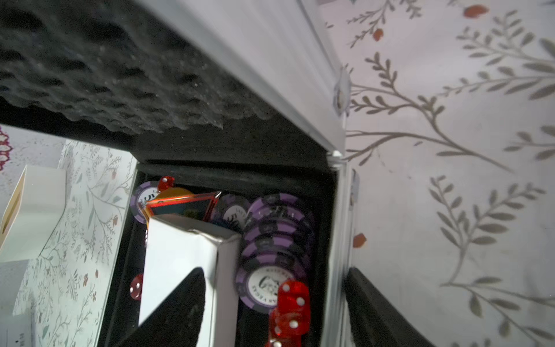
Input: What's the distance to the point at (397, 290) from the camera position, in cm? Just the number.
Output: 9.5
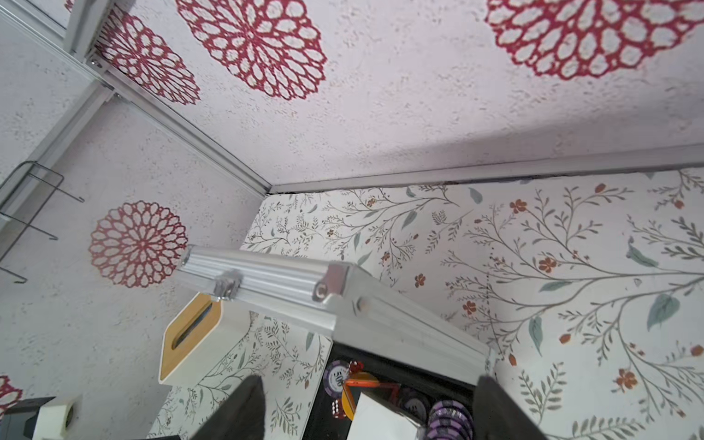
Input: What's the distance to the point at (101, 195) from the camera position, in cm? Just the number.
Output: 64.1
